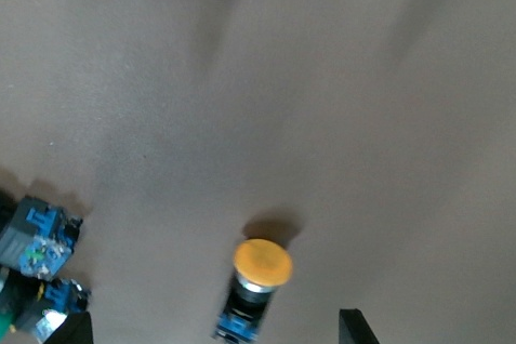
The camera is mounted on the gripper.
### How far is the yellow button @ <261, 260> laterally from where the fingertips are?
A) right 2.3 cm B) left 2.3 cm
A

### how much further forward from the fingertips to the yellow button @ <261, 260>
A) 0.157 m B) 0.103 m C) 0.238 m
B

